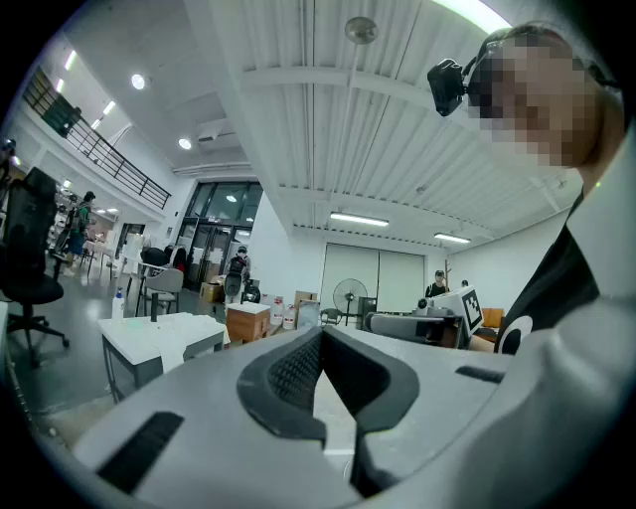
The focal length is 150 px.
Using depth, how far is the surface at (183, 208) from the surface at (301, 309)?
Answer:
About 6.31m
The surface at (275, 302): more than 1.7m from the lens or not? Yes or no?
Answer:
Yes
Is the surface at (412, 245) farther from the camera than the surface at (201, 298), or is it the other way around?
Answer:
The surface at (412, 245)
What is the depth value of the surface at (183, 208)?
Answer:
About 4.91m
In this picture, how far from the camera is the surface at (214, 216)?
Answer:
About 5.16m
How far does the camera sit from the surface at (301, 309)?
Answer:
About 3.65m
How far is the surface at (344, 120) from where the picture was taken?
Answer:
About 1.36m
